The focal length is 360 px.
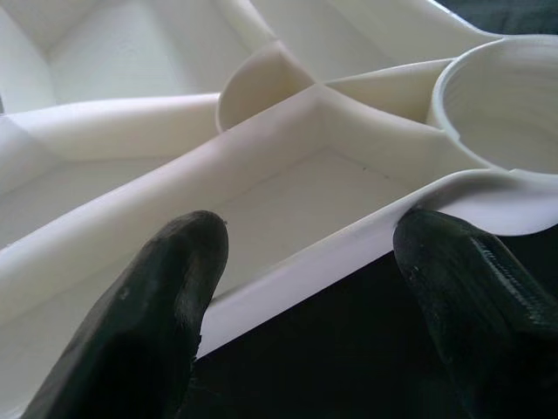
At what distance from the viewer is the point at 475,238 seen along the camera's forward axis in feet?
0.224

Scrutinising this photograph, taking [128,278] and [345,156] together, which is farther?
[345,156]

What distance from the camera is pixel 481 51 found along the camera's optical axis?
3.96 inches

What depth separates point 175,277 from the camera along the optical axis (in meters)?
0.068

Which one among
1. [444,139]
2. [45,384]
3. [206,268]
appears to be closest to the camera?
[45,384]

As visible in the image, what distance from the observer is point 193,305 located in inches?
2.87

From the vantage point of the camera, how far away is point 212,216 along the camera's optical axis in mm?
88

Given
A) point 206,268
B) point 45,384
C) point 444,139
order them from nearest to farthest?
point 45,384, point 206,268, point 444,139

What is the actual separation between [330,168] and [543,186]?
0.069m

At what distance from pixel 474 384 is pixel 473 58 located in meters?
0.086

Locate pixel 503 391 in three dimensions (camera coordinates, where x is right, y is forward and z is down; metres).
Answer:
(0.037, 0.059, 0.031)

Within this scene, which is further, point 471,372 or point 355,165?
point 355,165

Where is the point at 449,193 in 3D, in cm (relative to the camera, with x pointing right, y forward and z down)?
(4.5, 9.5, -0.4)

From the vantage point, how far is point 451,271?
72mm

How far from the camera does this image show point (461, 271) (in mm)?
68

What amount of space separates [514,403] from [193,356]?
0.059 metres

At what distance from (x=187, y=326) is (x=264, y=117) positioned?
0.255ft

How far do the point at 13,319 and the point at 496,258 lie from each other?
147mm

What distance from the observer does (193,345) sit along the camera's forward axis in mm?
73

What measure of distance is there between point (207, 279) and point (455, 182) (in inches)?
2.68

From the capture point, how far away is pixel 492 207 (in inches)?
3.81

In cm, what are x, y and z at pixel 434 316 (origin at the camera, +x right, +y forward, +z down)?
(3.5, 8.0, 2.5)

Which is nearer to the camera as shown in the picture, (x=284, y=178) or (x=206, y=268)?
(x=206, y=268)
